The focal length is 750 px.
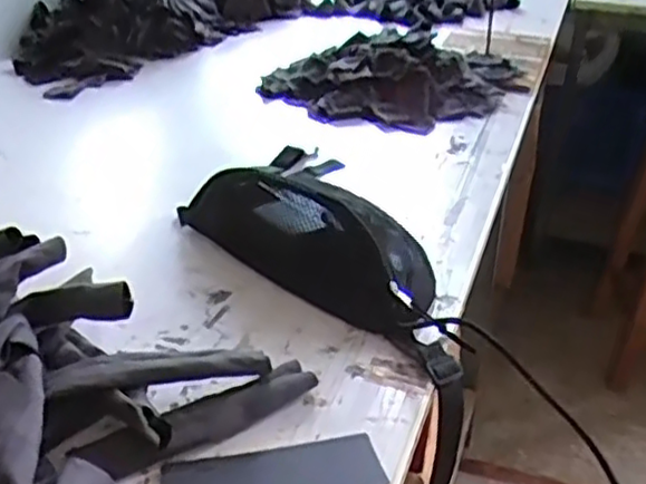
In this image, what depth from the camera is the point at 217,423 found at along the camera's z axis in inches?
22.08

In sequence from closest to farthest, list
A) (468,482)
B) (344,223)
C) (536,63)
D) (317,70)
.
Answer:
1. (344,223)
2. (317,70)
3. (536,63)
4. (468,482)

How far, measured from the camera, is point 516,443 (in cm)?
170.7

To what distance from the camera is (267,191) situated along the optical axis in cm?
79.2

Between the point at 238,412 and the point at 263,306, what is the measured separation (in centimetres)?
14.0

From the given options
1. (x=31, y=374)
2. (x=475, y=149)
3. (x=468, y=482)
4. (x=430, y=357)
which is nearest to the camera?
(x=31, y=374)

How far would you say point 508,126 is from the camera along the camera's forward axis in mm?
1074

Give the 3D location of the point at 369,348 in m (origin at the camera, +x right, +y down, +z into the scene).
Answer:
(0.040, 0.090, 0.637)

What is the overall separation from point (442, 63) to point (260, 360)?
723 mm

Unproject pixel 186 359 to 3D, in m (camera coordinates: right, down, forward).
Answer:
(-0.101, 0.087, 0.557)

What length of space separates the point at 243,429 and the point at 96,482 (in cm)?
11.2

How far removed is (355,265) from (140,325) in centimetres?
20.1

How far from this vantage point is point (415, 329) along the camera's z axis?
0.64 m

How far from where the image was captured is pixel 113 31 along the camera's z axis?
1228mm

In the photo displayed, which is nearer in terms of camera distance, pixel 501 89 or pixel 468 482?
pixel 501 89

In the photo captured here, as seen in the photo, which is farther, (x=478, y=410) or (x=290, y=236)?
(x=478, y=410)

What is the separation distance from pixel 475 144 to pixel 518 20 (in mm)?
671

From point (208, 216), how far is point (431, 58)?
51.2 centimetres

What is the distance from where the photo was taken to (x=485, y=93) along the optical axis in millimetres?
1118

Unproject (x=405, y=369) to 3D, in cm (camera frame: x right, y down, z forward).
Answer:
(6.8, 10.5, 61.9)

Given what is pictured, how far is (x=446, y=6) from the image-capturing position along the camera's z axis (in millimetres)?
1477

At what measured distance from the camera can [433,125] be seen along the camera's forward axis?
3.486 ft
